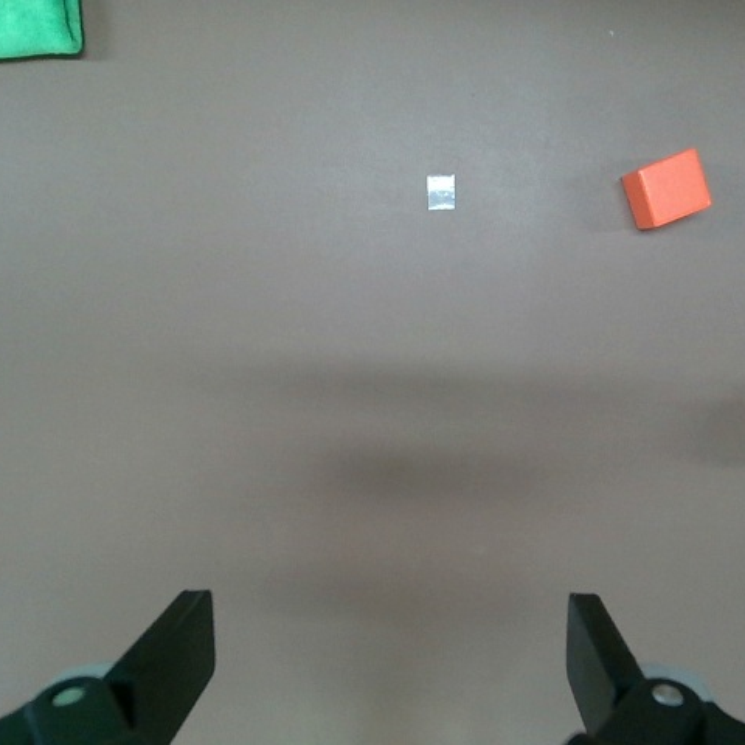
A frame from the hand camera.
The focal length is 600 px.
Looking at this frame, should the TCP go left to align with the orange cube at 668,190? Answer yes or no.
No.

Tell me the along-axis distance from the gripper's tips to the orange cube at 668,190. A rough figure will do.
Approximately 34 cm.

